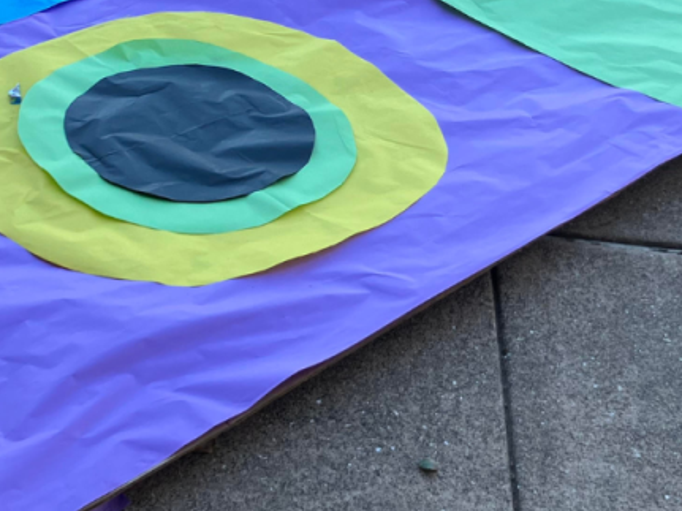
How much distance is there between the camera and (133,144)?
241 cm

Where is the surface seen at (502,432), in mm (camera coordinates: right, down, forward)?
(271, 299, 2096)

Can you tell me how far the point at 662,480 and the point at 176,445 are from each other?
2.63 ft

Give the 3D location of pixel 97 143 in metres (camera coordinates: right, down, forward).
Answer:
(-0.48, -0.22, 2.40)

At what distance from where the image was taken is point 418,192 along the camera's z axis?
244 cm

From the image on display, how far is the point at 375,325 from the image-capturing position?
2.14 meters

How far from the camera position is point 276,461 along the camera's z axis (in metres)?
2.00

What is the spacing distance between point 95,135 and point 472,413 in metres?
0.93

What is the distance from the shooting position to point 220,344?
2056 mm

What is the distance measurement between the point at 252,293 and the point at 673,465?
30.1 inches

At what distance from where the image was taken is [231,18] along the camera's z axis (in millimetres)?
2815

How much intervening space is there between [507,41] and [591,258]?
2.23ft

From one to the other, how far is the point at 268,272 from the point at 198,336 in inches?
8.2

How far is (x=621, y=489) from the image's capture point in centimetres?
203

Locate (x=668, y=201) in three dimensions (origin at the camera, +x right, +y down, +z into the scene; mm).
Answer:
(690, -115, 2631)

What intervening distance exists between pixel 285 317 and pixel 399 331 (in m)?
0.24

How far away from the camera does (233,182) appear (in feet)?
7.74

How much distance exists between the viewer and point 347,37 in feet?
9.29
